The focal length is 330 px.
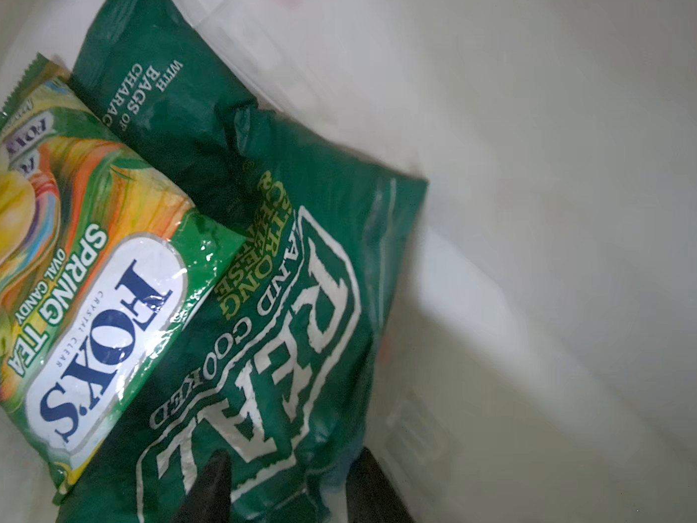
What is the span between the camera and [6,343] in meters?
0.12

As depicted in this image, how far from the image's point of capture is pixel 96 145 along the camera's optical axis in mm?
119

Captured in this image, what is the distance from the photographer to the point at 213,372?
12.8 cm

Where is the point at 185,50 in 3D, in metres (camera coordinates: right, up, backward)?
(-0.068, 0.082, -0.132)

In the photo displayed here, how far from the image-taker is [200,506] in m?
0.07

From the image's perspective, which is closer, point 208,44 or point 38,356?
point 38,356

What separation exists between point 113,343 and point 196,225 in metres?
0.06

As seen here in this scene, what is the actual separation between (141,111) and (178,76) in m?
0.02

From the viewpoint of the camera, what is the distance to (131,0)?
132 millimetres

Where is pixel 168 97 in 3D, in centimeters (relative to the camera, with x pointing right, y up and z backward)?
(-7.6, 6.5, -13.2)

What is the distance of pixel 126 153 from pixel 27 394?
0.336 feet

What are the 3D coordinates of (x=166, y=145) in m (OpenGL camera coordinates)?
(-0.079, 0.047, -0.134)

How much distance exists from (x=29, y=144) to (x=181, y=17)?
0.08m

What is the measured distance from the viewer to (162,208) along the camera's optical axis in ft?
0.37

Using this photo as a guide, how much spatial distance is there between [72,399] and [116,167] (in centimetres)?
8.9

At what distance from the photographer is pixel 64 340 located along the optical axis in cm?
11.5

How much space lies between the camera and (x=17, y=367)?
4.58 inches

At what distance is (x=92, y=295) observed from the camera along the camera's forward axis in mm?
113

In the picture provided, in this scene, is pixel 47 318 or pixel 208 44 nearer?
pixel 47 318

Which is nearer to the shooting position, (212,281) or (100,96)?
(212,281)

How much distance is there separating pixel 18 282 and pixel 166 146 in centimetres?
8.1
